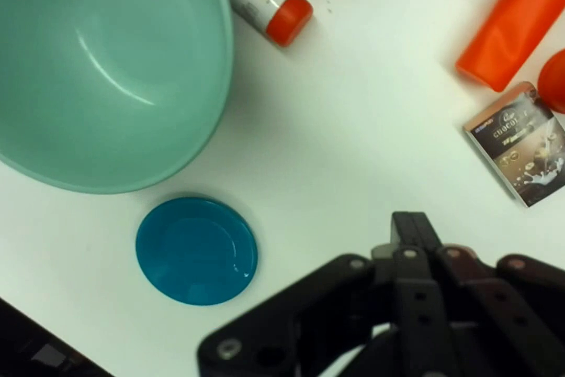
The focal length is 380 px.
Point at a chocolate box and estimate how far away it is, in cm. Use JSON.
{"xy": [528, 144], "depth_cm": 26.6}
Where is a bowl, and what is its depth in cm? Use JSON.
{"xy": [105, 99], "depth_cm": 27.4}
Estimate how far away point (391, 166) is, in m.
0.295
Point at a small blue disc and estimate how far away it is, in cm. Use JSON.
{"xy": [197, 251], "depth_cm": 32.4}
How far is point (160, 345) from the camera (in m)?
0.366
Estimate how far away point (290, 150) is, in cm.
29.3
